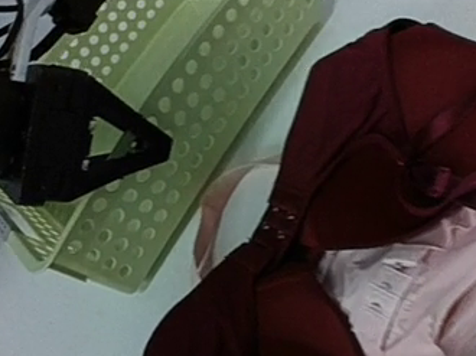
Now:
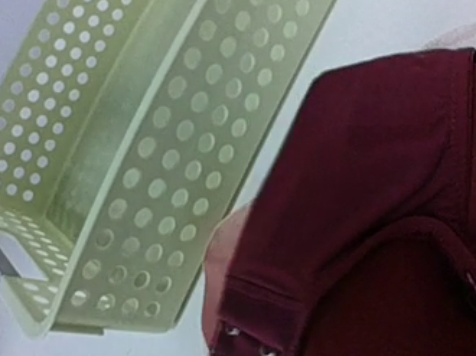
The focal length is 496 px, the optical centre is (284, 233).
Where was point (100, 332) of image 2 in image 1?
[84, 279]
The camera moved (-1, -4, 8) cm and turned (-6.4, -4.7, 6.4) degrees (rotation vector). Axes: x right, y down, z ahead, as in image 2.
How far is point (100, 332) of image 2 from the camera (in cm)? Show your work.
Same point in image 1: (84, 279)
Lens distortion: too large to triangulate
Depth by eye: about 22.5 cm
